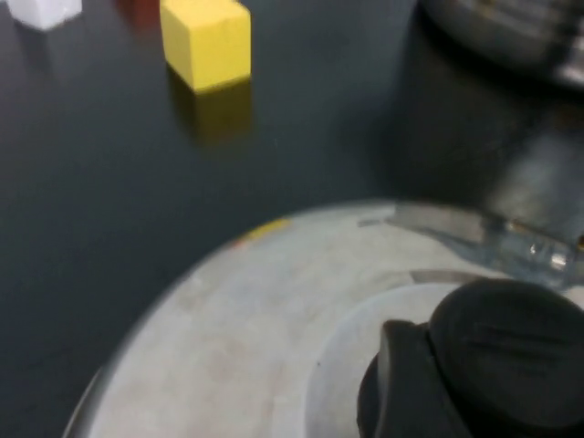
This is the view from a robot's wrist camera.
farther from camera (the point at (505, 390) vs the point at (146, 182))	the point at (146, 182)
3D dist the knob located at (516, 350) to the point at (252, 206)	0.168 m
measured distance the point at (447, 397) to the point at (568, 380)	0.023 m
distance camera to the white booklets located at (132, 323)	no white booklets visible
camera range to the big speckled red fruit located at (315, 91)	not in the image
